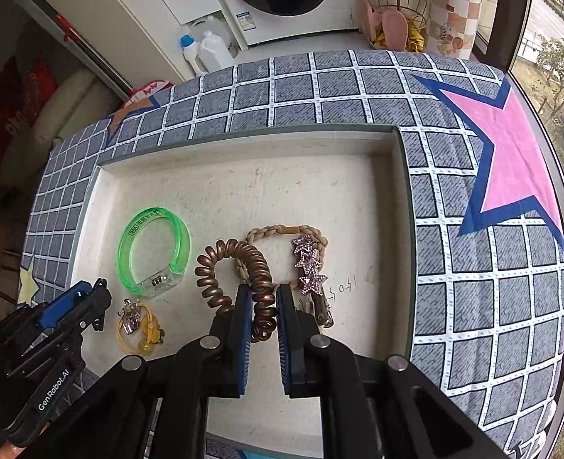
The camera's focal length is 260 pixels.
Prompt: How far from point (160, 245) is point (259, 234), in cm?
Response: 9.4 centimeters

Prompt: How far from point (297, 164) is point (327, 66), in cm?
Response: 12.2 centimeters

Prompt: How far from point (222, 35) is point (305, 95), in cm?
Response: 118.8 centimeters

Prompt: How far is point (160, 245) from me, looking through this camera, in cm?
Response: 20.2 centimeters

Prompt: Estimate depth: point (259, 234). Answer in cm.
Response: 17.4 centimeters

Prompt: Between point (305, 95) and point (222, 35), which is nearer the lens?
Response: Point (305, 95)

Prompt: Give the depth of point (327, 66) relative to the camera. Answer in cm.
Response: 21.7 centimeters

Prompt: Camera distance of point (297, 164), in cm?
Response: 19.2 centimeters

